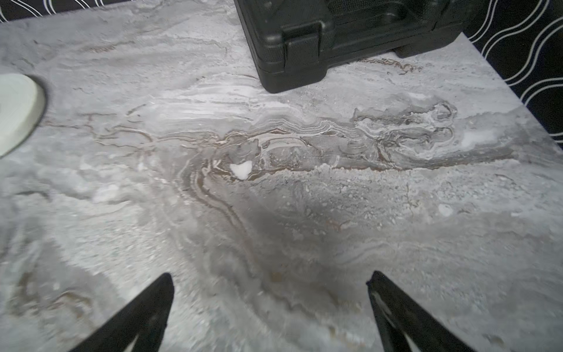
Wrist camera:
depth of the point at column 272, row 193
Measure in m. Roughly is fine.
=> 0.18 m
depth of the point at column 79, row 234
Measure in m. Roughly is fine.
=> 0.17 m
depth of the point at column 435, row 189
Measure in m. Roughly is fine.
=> 0.17 m
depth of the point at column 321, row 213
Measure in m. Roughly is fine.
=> 0.17 m
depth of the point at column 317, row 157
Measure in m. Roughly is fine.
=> 0.19 m
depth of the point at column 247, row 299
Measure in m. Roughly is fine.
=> 0.15 m
